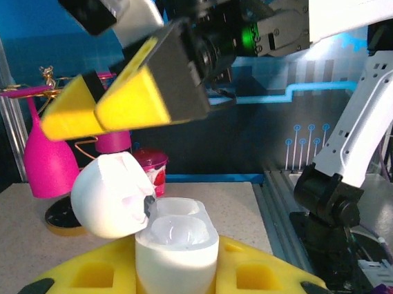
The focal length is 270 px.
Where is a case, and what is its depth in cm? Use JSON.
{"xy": [176, 254], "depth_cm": 5.8}
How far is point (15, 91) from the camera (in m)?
0.39
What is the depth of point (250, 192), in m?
0.67
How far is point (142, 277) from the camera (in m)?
0.06
